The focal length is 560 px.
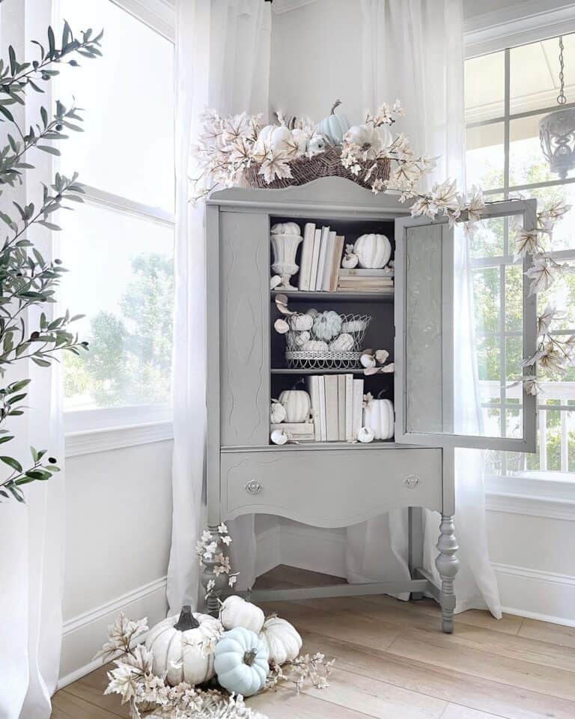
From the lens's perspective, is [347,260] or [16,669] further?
[347,260]

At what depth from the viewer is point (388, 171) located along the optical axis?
2119 mm

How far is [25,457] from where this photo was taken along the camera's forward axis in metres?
1.48

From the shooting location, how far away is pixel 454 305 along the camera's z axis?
212 cm

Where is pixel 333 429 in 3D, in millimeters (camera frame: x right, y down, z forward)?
(173, 263, 2096)

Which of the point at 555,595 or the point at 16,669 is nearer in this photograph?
the point at 16,669

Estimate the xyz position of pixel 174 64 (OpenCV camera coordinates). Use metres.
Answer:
(-0.43, -1.12, 2.12)

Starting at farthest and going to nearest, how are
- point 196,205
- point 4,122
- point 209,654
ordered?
point 196,205
point 209,654
point 4,122

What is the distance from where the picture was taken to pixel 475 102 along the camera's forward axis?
8.02ft

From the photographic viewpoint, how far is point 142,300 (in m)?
2.12

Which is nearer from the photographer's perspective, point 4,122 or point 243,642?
point 4,122

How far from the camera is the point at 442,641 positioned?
203 centimetres

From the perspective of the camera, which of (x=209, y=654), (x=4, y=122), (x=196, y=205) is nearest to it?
(x=4, y=122)

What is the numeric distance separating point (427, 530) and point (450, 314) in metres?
0.95

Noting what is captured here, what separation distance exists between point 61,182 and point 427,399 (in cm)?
145

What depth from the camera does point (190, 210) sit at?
7.06 feet

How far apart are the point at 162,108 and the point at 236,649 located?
1.97m

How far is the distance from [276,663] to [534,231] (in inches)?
65.3

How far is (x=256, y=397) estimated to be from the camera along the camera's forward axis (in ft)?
6.52

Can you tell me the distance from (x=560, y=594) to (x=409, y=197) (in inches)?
65.3

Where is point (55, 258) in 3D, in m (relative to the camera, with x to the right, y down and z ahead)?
(-0.67, -0.29, 1.62)

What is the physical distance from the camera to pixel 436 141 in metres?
2.33

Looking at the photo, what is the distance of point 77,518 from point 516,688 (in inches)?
58.6
